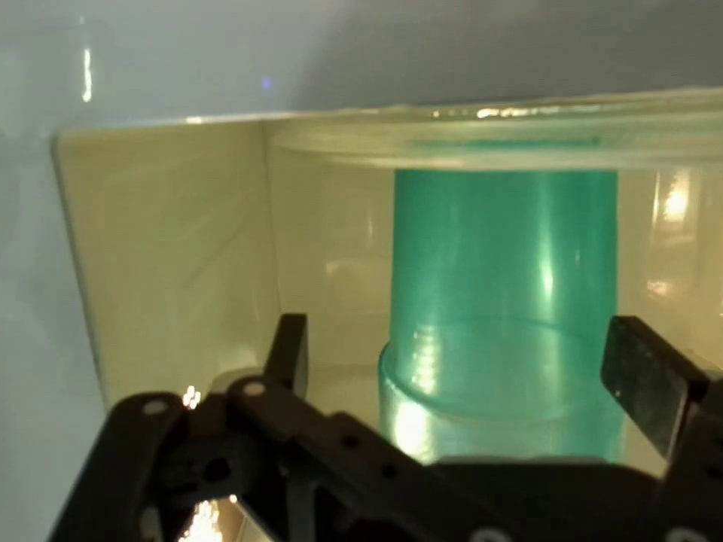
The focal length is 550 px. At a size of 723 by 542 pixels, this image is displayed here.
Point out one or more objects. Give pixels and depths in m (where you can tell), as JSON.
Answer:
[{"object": "glass plate", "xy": [331, 146]}, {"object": "microwave", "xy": [187, 68], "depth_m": 0.104}]

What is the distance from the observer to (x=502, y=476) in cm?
9.2

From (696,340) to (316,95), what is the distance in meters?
0.376

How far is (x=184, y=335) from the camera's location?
18.4cm

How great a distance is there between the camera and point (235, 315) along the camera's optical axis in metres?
0.254

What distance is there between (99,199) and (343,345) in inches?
11.12

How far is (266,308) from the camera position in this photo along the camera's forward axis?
33.1cm

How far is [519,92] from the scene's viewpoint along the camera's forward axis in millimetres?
106

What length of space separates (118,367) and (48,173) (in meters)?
0.050

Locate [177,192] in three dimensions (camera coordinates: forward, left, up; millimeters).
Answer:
(184, 62, 26)

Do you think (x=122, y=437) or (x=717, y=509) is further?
(x=122, y=437)

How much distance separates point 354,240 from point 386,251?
0.024m

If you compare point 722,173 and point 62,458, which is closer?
point 62,458

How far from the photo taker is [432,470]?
8.4 cm

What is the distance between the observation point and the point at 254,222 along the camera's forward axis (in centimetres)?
30.8

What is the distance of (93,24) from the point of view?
10.1cm

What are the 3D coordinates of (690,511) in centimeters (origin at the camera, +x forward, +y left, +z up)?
(7.5, -4.4, -3.2)

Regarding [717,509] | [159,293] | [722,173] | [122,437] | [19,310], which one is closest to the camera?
[717,509]
